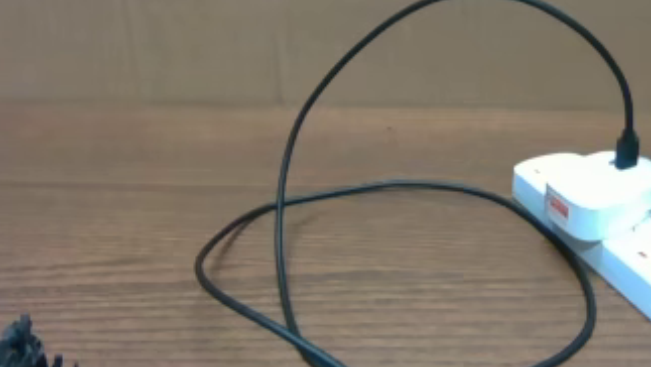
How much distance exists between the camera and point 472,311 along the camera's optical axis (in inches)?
14.60

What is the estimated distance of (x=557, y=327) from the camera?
353 mm

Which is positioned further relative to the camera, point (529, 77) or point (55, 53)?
point (55, 53)

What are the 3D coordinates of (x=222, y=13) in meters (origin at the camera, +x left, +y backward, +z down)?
(0.096, -0.622, -0.162)

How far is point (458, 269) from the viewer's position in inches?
15.92

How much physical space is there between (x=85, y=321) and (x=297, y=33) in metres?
0.330

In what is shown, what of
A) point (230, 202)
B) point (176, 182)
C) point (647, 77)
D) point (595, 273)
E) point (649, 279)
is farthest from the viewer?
point (647, 77)

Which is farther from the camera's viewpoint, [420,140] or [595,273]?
[420,140]

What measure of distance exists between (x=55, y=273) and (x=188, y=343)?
12.2cm

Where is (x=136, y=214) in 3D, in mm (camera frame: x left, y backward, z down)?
(135, -492, 22)

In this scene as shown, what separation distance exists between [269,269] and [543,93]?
0.324 meters

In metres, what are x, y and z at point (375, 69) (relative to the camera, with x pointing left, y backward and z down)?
(-0.049, -0.617, -0.109)

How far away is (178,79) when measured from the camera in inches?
26.19

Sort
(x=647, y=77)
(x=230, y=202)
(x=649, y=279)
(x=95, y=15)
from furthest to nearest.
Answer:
(x=95, y=15)
(x=647, y=77)
(x=230, y=202)
(x=649, y=279)

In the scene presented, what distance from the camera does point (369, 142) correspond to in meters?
0.563

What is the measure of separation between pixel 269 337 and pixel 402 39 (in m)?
0.331

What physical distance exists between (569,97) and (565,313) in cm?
29.1

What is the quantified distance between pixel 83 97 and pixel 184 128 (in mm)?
150

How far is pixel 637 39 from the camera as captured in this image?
0.550 meters

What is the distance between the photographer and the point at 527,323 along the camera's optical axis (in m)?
0.358

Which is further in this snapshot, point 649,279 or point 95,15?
point 95,15

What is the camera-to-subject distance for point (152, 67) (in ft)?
2.182

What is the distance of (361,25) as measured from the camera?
0.599 m
